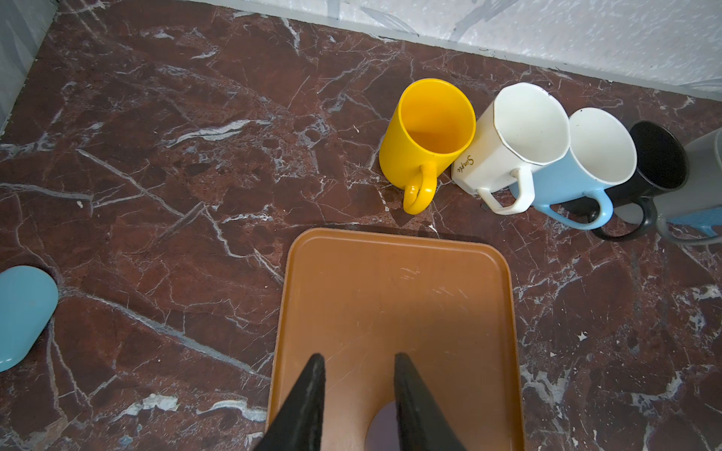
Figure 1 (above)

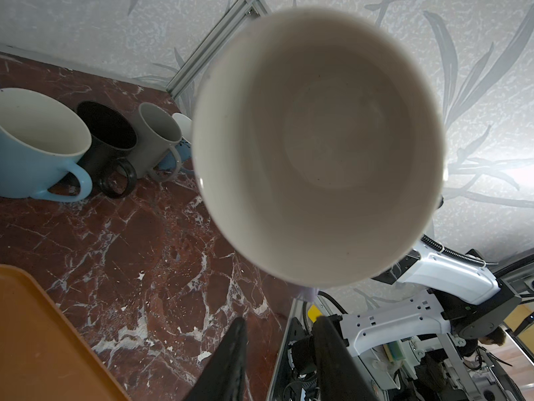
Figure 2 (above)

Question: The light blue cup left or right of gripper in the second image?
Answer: Left

